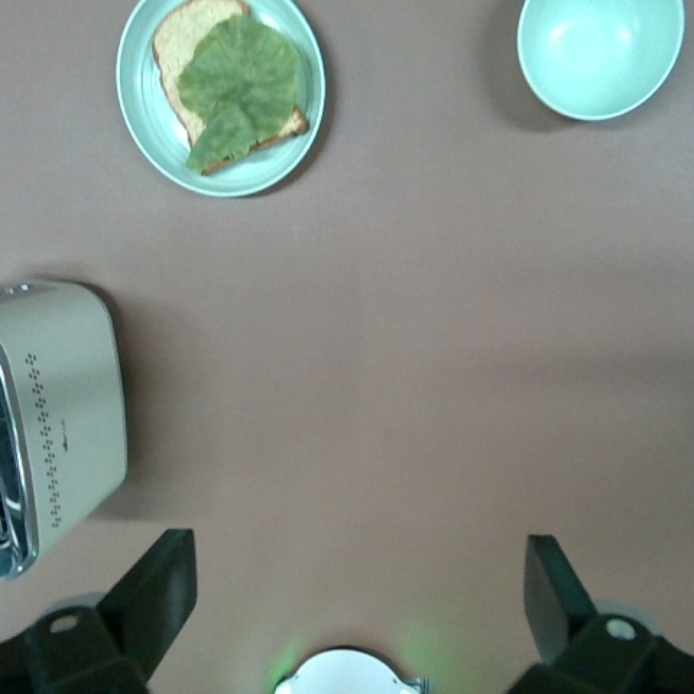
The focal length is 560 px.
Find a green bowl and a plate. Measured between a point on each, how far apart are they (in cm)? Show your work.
Green bowl: pixel (596, 57), depth ≈ 51.1 cm
Plate: pixel (155, 129), depth ≈ 54.4 cm
Difference across the image ≈ 42.3 cm
Depth difference = 54.4 - 51.1 = 3.3 cm
Total distance = sqrt(difference across the image^2 + depth difference^2) = sqrt(42.3^2 + 3.3^2) = 42.4 cm
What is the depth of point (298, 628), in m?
0.704
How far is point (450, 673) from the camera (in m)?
0.708
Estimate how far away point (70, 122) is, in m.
0.558
